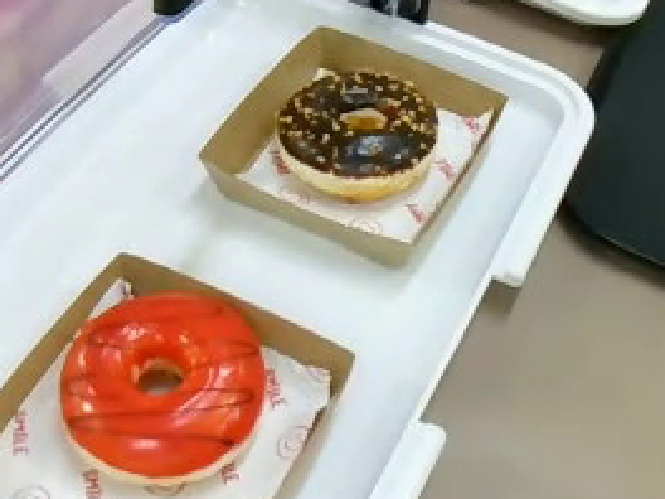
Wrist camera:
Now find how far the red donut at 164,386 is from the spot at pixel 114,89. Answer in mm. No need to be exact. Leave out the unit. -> 248
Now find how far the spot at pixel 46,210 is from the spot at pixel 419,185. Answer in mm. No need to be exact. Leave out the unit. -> 213
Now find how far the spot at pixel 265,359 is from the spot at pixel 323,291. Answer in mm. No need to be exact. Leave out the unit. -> 73
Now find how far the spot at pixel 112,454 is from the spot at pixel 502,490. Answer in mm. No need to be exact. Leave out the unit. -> 180
